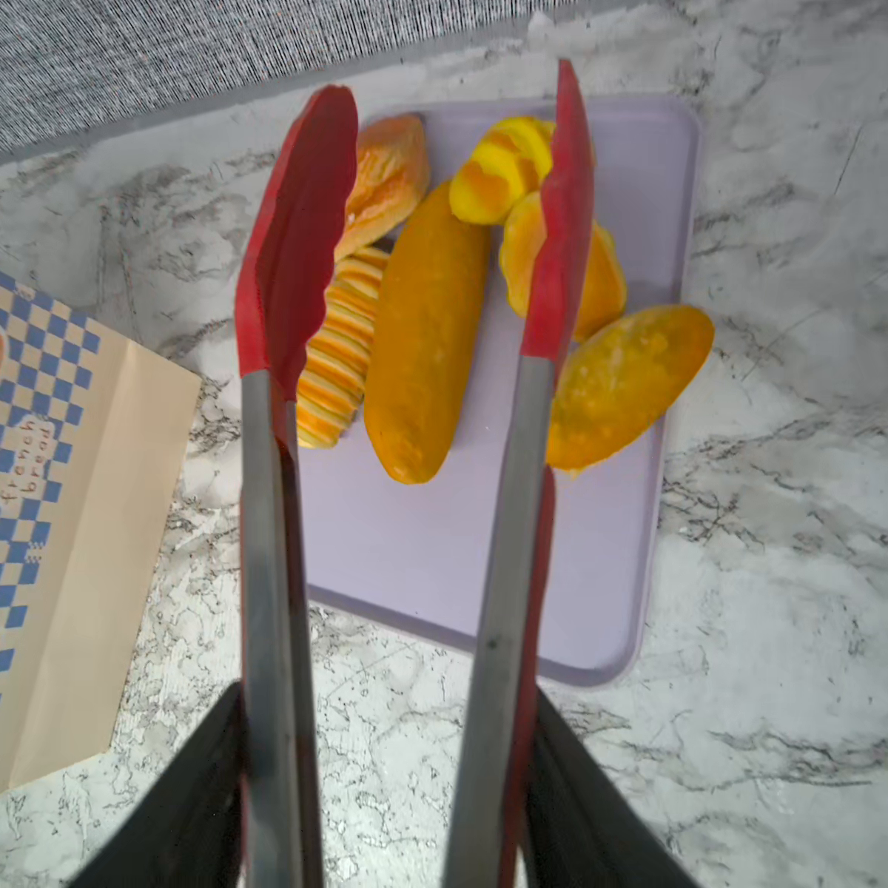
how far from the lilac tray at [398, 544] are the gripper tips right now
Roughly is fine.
10 in

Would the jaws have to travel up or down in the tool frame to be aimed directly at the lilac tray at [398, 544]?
down

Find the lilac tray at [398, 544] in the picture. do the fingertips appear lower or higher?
lower

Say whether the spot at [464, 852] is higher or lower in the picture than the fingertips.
lower

